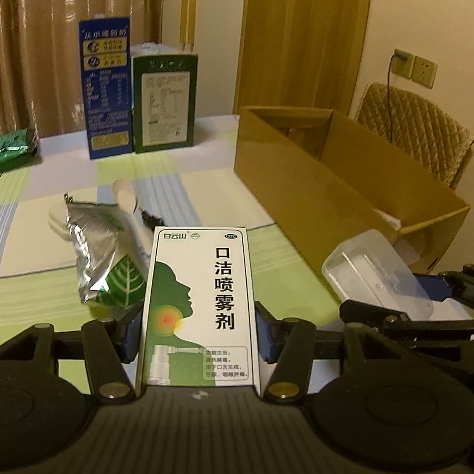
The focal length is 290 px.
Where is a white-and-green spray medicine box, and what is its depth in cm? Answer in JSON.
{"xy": [198, 322], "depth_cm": 13.0}
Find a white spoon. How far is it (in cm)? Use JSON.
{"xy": [123, 191], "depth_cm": 44.0}
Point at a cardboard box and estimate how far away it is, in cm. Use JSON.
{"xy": [319, 172], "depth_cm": 30.0}
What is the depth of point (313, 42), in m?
0.70
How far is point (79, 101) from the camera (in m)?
1.28
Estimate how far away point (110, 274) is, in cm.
28.3
